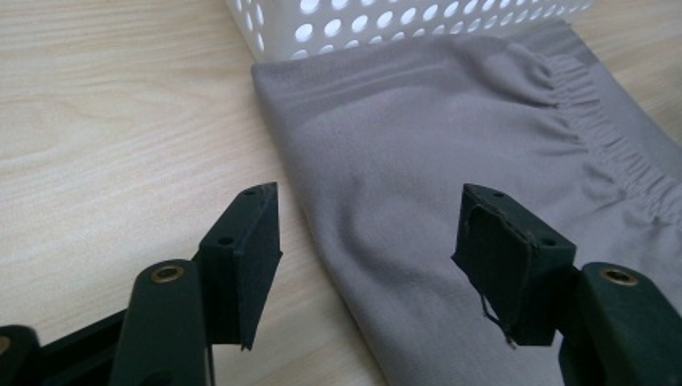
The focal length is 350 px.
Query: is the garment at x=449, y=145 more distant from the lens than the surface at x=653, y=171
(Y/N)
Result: N
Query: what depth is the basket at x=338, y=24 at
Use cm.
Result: 16 cm
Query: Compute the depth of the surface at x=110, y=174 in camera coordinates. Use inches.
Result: 6 in
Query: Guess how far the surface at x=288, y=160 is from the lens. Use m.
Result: 0.16 m
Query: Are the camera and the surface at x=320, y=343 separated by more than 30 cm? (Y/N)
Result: N
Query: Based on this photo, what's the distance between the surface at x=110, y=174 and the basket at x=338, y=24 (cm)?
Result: 12 cm
